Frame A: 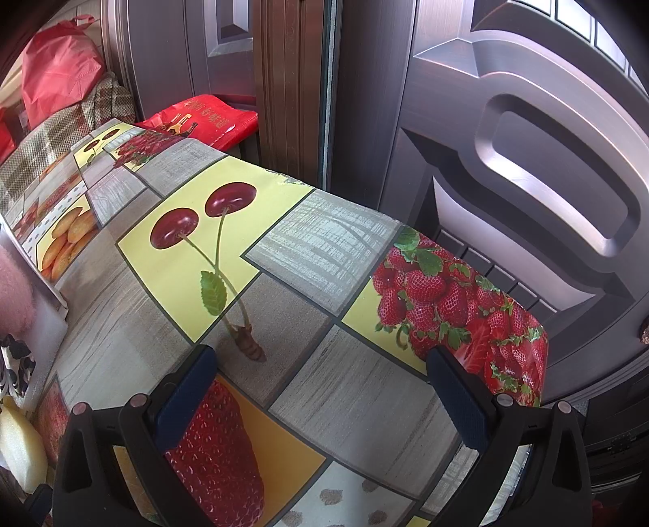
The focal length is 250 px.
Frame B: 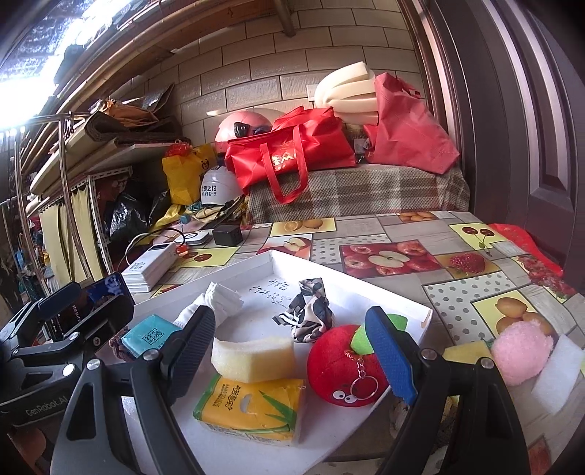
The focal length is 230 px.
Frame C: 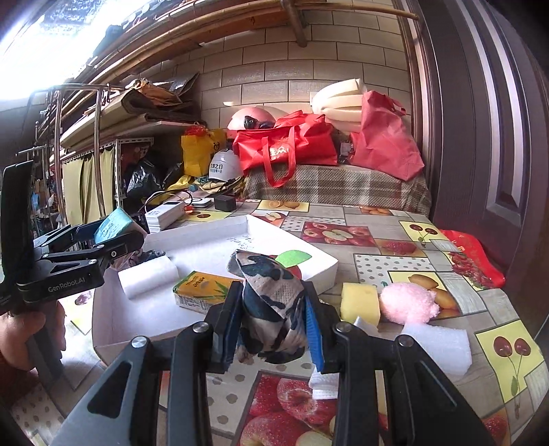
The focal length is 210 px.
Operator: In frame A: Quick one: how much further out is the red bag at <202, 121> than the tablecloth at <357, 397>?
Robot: By about 37.8 centimetres.
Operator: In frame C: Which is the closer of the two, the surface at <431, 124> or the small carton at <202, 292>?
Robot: The small carton at <202, 292> is the nearer one.
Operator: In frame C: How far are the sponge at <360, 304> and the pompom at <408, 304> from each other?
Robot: Around 5.7 centimetres.
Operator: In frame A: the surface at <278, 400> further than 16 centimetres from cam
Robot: no
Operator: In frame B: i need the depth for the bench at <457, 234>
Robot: I'd estimate 37.9 centimetres.
